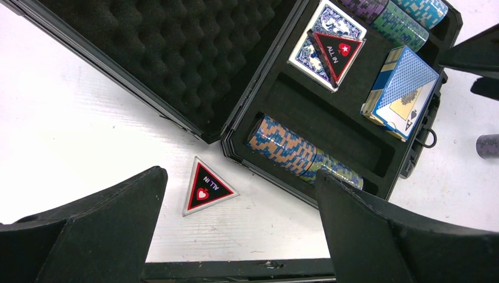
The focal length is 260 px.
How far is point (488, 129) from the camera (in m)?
0.424
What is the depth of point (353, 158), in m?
0.315
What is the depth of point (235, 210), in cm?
31.2
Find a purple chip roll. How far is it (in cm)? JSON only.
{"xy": [487, 141], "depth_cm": 40.1}
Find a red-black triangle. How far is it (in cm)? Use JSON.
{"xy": [336, 48], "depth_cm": 28.2}
